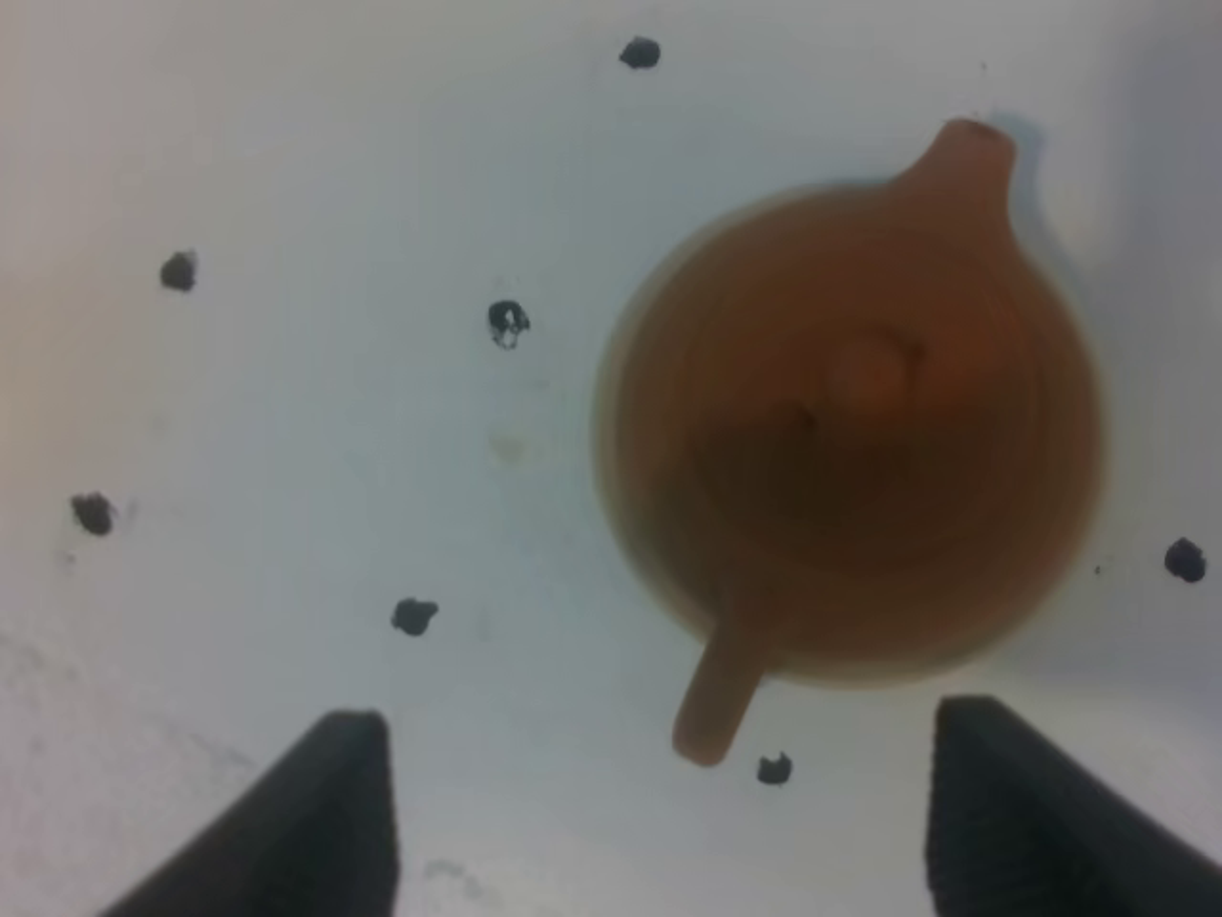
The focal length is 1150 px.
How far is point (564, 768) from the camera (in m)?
0.257
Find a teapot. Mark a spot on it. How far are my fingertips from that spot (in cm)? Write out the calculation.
Where the fingertips would meet: at (651, 760), depth: about 12.0 cm
Teapot: at (860, 430), depth: about 18.8 cm
Forward = object depth - fingertip depth = 18.8 - 12.0 = 6.8 cm
Right of the fingertips: about 3.7 cm
Down from the fingertips: about -3.6 cm
Distance = sqrt(forward^2 + right^2 + down^2) = sqrt(6.8^2 + 3.7^2 + (-3.6)^2) = 8.5 cm
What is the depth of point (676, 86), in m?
0.272
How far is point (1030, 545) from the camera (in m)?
0.199
